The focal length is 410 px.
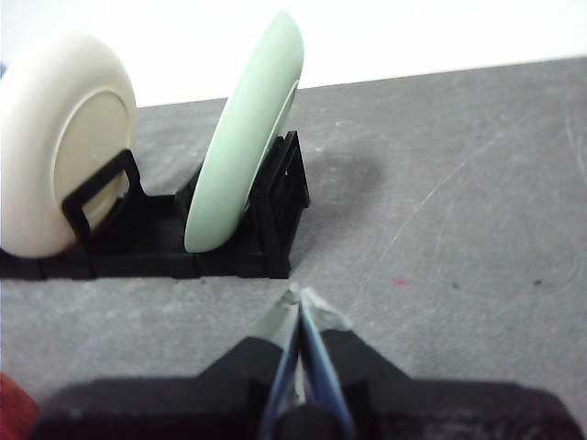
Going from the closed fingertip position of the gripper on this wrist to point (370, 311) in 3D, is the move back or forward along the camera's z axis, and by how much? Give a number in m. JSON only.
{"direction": "forward", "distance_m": 0.153}

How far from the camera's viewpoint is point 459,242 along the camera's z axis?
32.9 cm

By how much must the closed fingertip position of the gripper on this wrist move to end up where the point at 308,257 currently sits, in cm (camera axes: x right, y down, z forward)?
(0.7, 0.6, 21.4)

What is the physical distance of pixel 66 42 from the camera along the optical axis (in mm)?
307

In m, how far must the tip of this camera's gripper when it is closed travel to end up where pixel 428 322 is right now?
0.165

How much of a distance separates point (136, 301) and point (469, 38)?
642mm

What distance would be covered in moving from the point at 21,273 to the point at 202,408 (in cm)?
41.3

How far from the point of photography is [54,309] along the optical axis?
34.6 centimetres

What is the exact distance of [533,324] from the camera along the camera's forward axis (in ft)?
0.838

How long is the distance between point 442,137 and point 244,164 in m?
0.322

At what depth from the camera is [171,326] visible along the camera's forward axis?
30.7 centimetres

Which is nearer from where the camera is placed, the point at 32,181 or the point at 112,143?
the point at 32,181

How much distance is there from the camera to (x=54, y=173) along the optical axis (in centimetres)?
31.6

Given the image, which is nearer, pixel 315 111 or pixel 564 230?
pixel 564 230

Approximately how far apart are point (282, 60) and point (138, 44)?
0.630 metres

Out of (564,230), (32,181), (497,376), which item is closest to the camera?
(497,376)

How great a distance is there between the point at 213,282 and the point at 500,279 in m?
0.218

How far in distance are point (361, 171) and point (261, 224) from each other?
186 millimetres

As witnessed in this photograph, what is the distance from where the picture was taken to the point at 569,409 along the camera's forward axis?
210 millimetres

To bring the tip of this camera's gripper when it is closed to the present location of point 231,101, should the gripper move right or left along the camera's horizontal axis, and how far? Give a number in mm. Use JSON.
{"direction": "left", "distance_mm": 39}

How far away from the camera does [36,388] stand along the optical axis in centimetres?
27.9

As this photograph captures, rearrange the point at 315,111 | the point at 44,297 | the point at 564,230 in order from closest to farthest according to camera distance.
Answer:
the point at 564,230 → the point at 44,297 → the point at 315,111

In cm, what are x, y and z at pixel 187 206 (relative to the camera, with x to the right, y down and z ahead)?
(-9.1, -1.0, 33.4)

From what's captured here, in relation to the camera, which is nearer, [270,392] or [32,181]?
[270,392]

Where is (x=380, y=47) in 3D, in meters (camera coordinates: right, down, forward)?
(0.135, -0.293, 0.707)

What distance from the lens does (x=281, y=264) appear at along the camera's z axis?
0.325 meters

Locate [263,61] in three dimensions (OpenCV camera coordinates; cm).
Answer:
(-2.2, -9.4, 24.8)
